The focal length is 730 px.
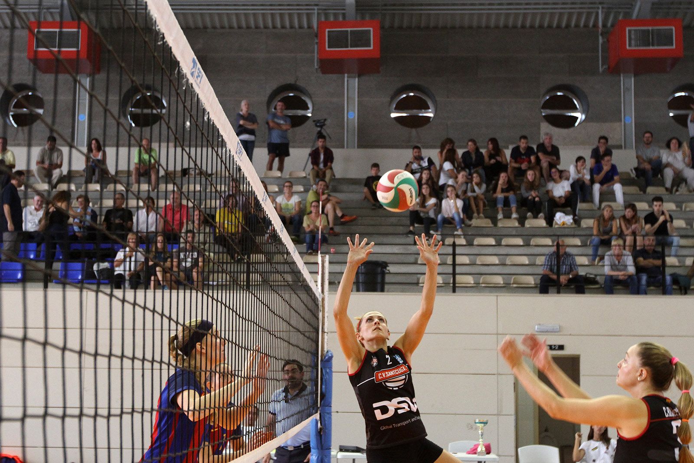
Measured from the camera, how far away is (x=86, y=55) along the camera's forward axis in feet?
56.2

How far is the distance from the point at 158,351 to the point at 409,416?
6.81 metres

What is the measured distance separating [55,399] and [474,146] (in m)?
10.3

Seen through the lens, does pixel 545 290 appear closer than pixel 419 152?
Yes

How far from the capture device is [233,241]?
5281 millimetres

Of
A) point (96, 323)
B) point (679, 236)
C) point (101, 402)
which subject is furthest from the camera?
point (679, 236)

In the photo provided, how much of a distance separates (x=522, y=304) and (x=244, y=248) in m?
5.17

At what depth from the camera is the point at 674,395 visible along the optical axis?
12.6 m

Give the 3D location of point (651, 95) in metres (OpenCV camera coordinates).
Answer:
(7.94, -3.55, 18.98)

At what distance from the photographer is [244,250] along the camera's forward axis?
11.3 m

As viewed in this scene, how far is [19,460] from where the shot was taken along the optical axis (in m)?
10.5

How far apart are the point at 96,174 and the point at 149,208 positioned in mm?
8788

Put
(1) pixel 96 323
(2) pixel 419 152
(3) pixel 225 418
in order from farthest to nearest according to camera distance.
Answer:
(2) pixel 419 152
(3) pixel 225 418
(1) pixel 96 323

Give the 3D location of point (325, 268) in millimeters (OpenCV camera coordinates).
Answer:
(-230, 399, 7793)

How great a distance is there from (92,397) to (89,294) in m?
1.77

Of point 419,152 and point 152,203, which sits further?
point 419,152

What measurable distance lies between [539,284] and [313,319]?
23.1 ft

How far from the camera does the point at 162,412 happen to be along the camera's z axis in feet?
11.9

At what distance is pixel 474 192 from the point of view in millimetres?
16047

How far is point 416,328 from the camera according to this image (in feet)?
19.1

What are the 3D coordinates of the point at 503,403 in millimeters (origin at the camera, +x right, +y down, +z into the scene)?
(2786, 3068, 12984)

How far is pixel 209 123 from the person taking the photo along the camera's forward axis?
4.05 metres

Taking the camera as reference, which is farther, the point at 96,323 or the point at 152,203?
the point at 152,203
